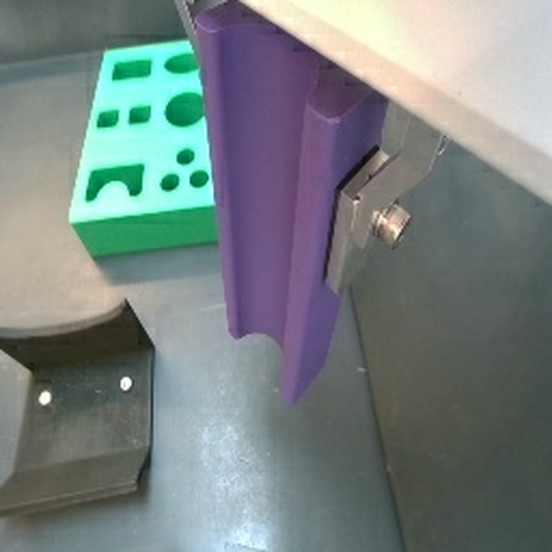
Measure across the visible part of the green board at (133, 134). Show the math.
True span ~ 23.7 cm
Endpoints: (124, 49), (146, 249)
Apparent span = sqrt((146 - 124)**2 + (249 - 49)**2) = 201 px
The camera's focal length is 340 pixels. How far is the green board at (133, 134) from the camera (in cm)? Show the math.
Distance from the camera = focal length * true span / apparent span = 340 * 23.7 / 201 = 40.1 cm
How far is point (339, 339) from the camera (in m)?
0.339
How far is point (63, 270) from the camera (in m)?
0.380
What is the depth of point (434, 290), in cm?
28.1
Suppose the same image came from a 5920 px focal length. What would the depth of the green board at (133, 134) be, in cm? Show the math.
Distance from the camera = focal length * true span / apparent span = 5920 * 23.7 / 201 = 698.0 cm
